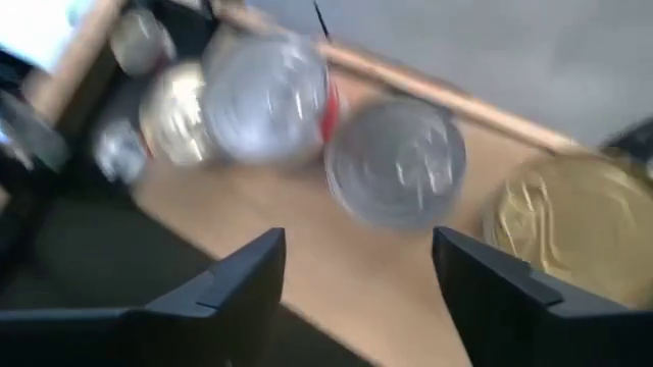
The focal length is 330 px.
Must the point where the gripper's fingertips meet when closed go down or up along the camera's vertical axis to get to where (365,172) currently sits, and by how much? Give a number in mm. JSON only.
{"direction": "up", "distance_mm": 25}

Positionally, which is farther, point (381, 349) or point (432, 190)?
point (381, 349)

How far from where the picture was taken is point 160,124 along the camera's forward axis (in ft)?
0.921

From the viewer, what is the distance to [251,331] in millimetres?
73

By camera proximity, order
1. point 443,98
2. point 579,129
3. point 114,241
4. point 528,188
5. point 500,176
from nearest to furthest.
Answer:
point 528,188, point 500,176, point 443,98, point 579,129, point 114,241

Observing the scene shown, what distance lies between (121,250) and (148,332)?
1.876ft

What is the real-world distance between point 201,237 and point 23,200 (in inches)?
17.57

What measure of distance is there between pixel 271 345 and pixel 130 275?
0.255 m

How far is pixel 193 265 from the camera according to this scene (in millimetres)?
471

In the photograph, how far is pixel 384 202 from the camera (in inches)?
8.03

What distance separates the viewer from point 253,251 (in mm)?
84

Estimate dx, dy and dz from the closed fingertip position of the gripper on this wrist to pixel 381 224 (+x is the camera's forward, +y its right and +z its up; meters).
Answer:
(0.093, 0.020, -0.007)

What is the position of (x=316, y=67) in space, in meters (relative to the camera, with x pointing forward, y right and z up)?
(0.201, -0.009, 0.070)

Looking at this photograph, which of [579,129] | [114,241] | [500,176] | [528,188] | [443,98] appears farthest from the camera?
[114,241]

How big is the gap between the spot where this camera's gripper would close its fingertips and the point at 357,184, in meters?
0.104

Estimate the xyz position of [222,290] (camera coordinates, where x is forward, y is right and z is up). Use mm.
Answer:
(64, -21, -21)

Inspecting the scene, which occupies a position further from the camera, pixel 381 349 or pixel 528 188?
pixel 381 349

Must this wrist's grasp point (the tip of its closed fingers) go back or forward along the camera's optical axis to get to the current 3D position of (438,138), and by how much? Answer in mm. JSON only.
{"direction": "forward", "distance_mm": 91}

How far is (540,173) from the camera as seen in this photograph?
0.602ft

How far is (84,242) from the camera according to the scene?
1.764 feet

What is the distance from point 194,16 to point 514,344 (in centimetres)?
63.5

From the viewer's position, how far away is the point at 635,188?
169 mm

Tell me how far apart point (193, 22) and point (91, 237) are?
395 mm

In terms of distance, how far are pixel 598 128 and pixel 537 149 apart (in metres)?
0.227

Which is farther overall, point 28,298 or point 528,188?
point 28,298

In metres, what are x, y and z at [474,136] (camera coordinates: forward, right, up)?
(0.263, 0.114, 0.038)

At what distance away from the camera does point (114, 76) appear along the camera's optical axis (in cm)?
58.0
